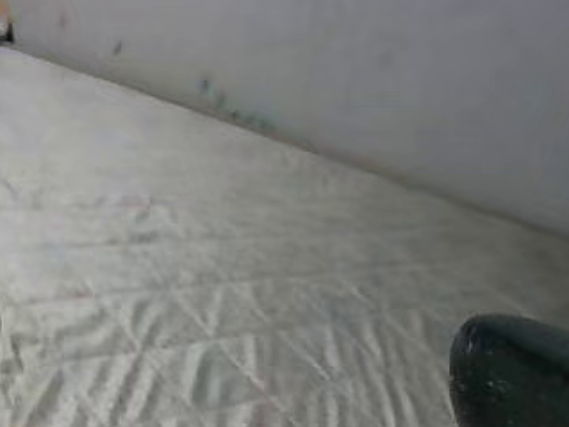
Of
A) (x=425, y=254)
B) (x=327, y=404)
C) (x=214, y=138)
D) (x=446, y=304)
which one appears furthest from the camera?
(x=214, y=138)

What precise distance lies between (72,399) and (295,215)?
0.60 m

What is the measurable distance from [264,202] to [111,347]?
498 millimetres

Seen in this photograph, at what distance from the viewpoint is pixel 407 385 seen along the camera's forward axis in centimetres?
85.2

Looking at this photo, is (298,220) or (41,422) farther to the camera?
(298,220)

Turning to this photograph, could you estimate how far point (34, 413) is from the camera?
0.59 meters

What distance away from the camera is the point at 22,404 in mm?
596

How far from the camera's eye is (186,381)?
0.71m

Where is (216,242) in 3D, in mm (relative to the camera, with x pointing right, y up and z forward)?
(-95, -40, 990)

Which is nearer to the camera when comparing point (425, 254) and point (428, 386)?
point (428, 386)

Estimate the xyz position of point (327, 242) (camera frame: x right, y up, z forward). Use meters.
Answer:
(0.061, -0.045, 1.117)

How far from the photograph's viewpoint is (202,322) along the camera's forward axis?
808 mm

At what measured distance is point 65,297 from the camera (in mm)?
755

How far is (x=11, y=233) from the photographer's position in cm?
82.7

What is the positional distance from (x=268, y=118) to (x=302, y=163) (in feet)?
0.46

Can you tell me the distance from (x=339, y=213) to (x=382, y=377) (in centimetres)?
43.4

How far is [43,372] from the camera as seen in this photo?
642 millimetres

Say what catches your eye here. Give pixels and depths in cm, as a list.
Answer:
- mattress (214, 390): 71.1 cm
